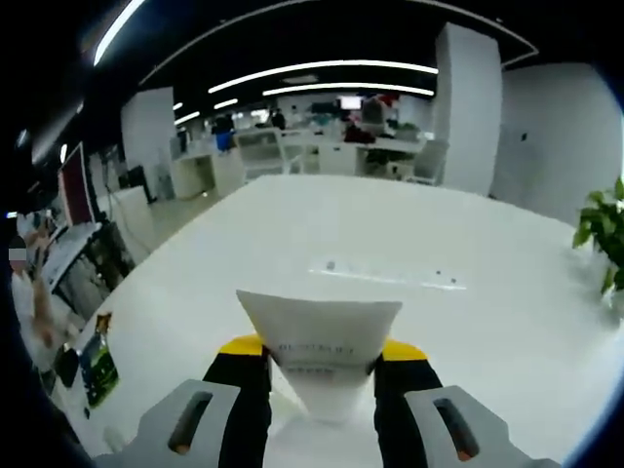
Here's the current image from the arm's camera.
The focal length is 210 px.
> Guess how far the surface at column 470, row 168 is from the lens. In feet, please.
6.3 feet
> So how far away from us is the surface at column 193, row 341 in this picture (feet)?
0.8 feet
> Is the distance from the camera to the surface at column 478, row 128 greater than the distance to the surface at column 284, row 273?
yes
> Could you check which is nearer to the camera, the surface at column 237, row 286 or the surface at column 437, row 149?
the surface at column 237, row 286
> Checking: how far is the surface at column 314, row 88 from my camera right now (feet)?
12.0 feet
